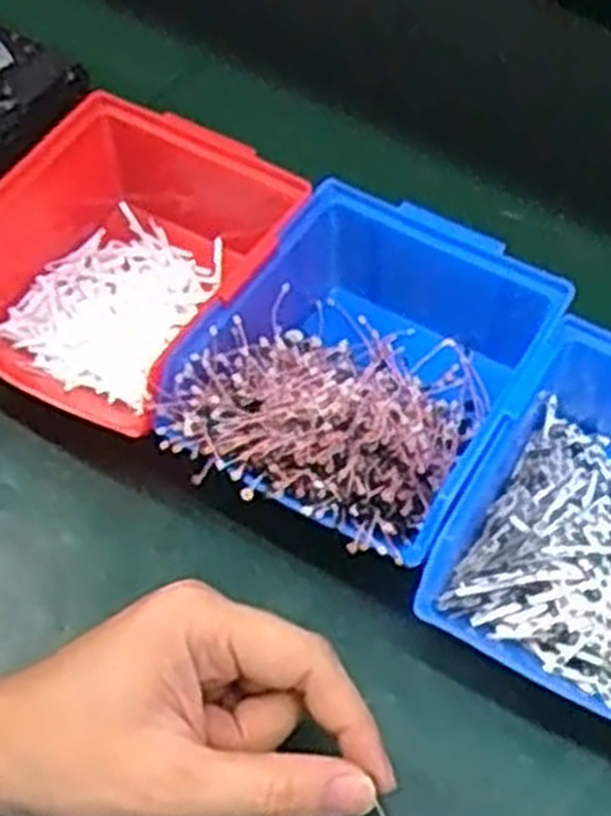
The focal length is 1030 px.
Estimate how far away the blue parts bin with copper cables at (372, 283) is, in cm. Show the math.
Endpoints: (559, 276), (395, 561)
Actual size ≈ 13.9 cm
Size in pixels = √((559 - 395)² + (561 - 276)²) = 329 px
Distance = focal length × actual size / size in pixels = 1030 × 13.9 / 329 = 43.5 cm
